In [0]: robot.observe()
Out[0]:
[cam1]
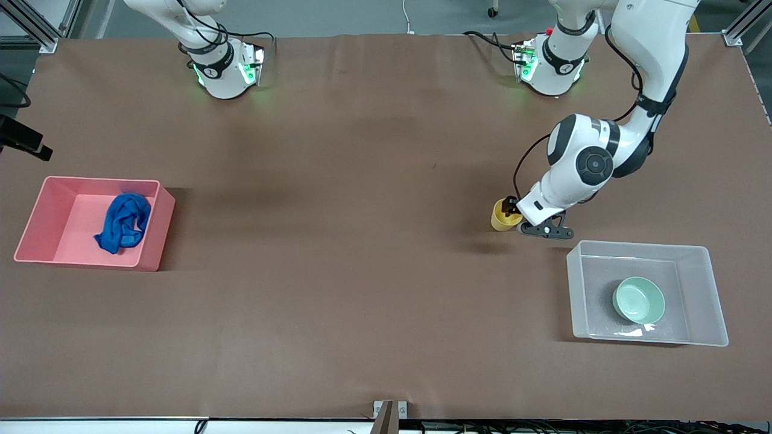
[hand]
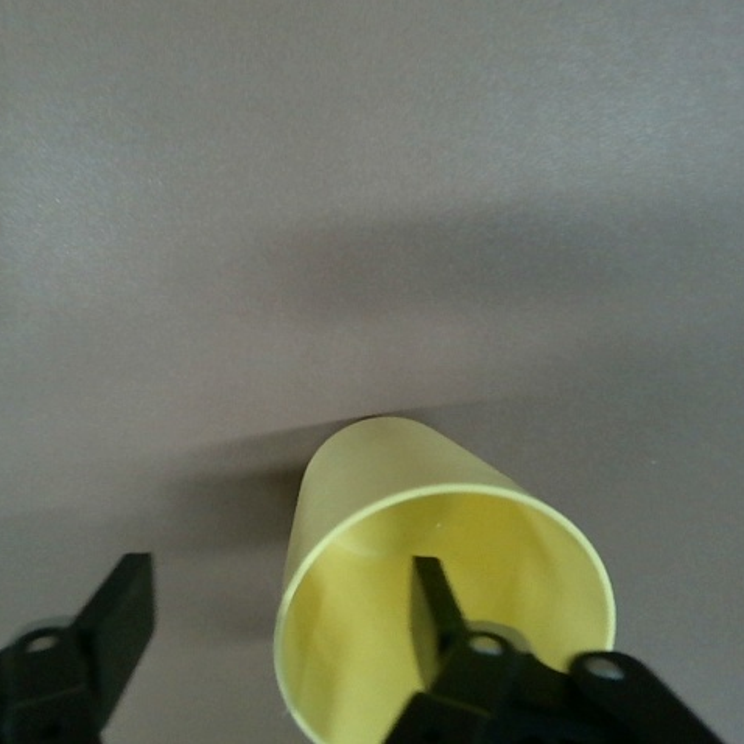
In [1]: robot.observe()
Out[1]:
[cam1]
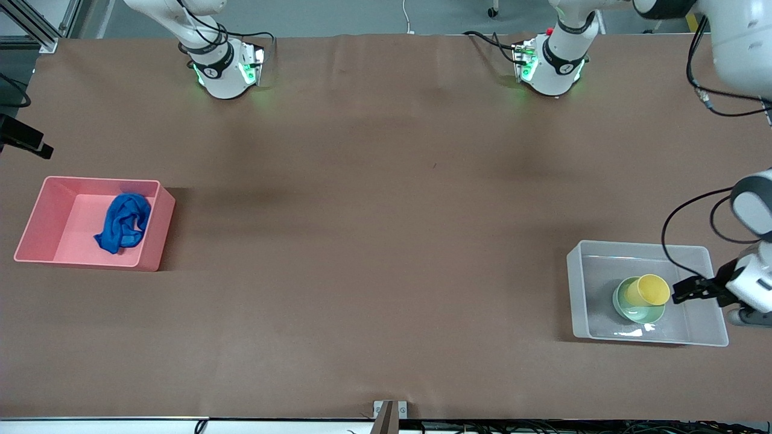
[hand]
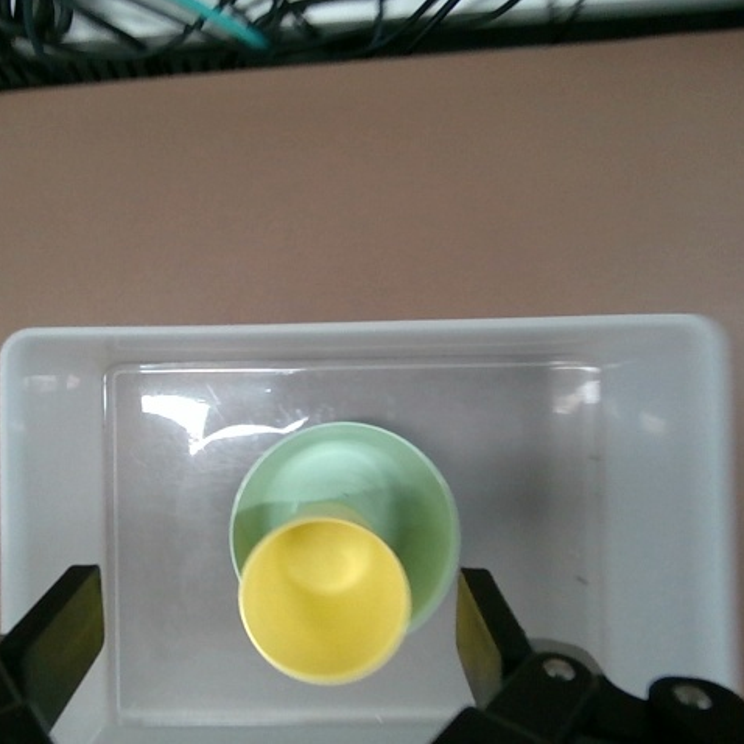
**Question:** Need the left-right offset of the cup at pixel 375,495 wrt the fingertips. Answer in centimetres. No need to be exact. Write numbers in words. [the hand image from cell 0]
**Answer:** Two centimetres to the right.

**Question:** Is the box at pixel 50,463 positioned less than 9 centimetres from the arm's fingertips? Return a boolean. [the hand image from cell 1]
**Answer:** False

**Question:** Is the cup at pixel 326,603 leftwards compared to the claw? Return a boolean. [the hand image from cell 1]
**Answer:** False

